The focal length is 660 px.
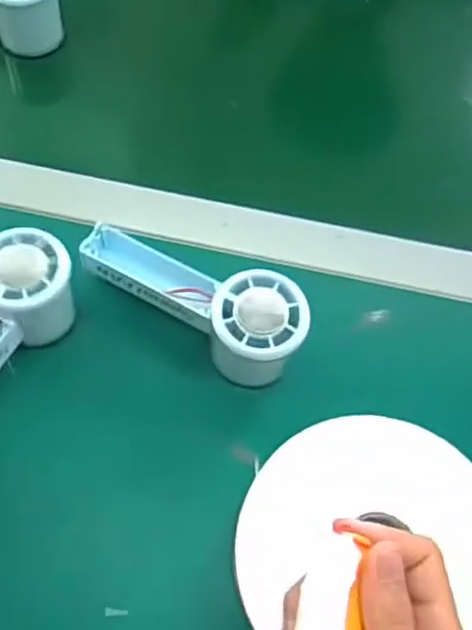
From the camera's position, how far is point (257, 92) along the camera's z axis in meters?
1.146

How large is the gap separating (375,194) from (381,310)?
706 millimetres

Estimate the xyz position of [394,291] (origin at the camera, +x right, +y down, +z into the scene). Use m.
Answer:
(0.109, -0.016, 0.462)

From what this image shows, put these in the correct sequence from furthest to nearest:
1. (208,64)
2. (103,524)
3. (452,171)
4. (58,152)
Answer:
(58,152)
(208,64)
(452,171)
(103,524)

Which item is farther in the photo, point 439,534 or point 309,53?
point 309,53

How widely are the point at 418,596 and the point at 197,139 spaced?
3.404 ft

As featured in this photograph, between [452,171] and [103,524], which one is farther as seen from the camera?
[452,171]

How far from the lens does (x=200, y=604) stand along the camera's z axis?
1.349 ft

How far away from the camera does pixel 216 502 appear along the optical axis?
0.428 m

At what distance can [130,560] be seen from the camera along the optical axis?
0.419 meters

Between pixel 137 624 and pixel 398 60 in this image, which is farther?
pixel 398 60

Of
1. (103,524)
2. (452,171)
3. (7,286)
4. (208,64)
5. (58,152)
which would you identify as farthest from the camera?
(58,152)

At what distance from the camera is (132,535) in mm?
423

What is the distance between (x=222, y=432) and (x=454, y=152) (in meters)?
0.768

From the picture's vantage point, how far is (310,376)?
445 mm

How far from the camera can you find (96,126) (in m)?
1.222

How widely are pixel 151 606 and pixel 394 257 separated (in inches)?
11.16

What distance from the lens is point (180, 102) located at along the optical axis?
1.187m

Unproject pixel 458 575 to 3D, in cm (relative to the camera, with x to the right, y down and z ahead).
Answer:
(12.2, 14.3, 37.5)

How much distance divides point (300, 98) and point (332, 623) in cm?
100.0

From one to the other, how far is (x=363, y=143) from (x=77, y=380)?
818 mm

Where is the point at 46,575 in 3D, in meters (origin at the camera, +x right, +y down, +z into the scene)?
(-0.118, 0.162, 0.404)

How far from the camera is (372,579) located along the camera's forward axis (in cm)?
26.4
